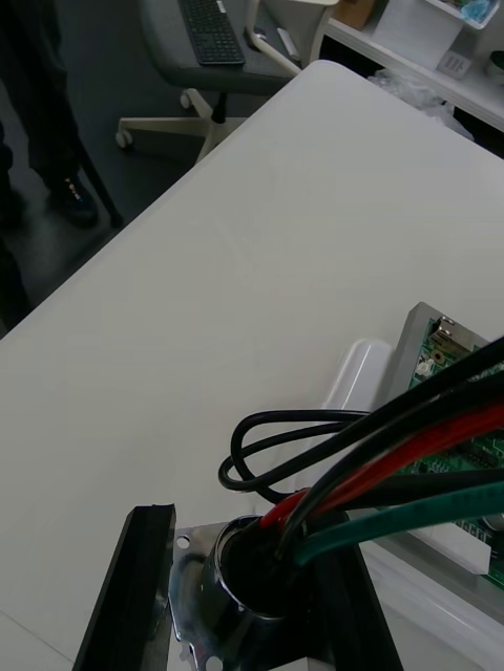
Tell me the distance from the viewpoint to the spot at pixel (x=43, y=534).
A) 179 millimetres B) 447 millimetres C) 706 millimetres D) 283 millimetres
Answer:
D) 283 millimetres
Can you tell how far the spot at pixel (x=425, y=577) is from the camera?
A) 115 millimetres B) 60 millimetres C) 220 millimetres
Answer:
C) 220 millimetres
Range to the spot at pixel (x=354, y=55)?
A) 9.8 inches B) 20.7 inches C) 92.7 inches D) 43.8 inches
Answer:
C) 92.7 inches
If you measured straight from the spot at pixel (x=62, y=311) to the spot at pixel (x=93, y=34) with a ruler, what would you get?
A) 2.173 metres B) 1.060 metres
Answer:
A) 2.173 metres
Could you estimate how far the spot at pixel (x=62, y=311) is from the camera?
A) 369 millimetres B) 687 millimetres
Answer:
A) 369 millimetres
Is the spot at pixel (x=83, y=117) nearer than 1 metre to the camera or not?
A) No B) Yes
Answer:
A) No
